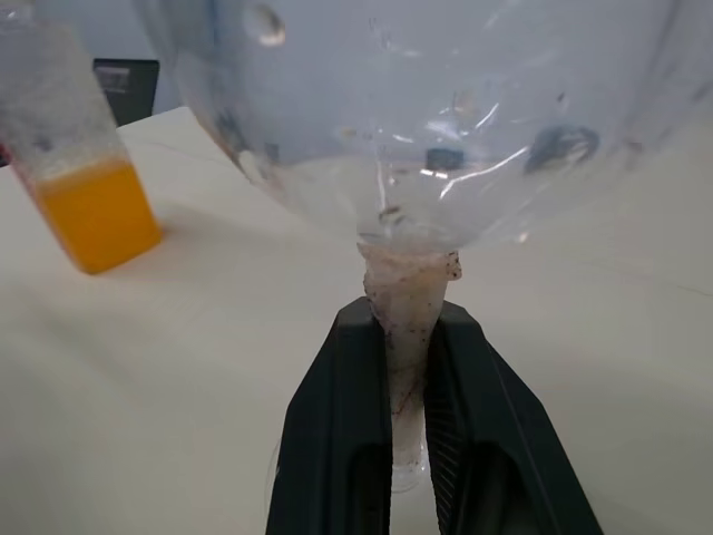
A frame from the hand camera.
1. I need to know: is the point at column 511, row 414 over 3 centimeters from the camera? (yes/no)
yes
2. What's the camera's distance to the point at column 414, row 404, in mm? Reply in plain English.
In camera coordinates, the point at column 414, row 404 has a depth of 86 millimeters.
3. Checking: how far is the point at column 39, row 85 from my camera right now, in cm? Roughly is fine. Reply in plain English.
Looking through the camera, the point at column 39, row 85 is about 22 centimeters away.
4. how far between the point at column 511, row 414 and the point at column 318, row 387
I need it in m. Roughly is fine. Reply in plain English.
Taking depth into account, the point at column 511, row 414 and the point at column 318, row 387 are 0.03 meters apart.
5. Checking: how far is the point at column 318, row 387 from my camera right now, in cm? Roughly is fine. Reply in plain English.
From the lens, the point at column 318, row 387 is about 7 centimeters away.
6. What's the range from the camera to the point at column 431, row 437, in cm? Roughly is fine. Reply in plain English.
The camera sees the point at column 431, row 437 at a depth of 8 centimeters.
